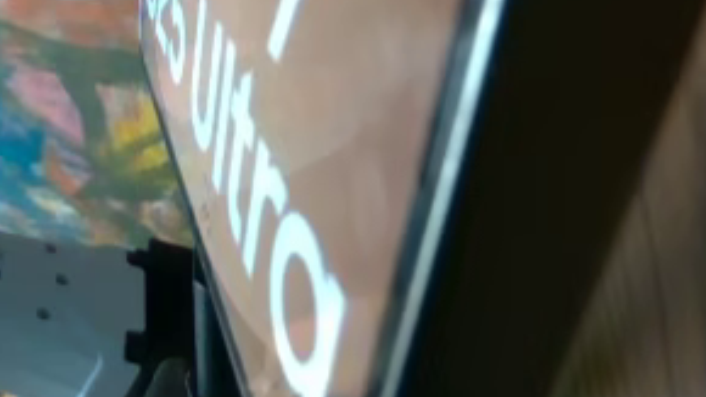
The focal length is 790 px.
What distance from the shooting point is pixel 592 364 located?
342 mm

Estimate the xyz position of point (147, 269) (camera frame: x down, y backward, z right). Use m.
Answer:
(0.031, -0.337, -0.089)

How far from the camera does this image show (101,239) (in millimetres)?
1504

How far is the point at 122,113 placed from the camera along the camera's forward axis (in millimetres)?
1156

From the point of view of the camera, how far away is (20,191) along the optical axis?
1346 millimetres

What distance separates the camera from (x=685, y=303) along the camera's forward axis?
0.311 m

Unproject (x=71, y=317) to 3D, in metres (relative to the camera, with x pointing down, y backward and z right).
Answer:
(0.048, -0.303, -0.111)

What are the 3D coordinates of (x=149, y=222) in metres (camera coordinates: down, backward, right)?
(0.047, -1.451, -0.380)

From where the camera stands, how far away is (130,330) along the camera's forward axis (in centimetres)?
31.5

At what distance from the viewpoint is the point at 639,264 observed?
332 mm

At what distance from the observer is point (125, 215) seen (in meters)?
1.423

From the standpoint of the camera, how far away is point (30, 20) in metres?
0.973
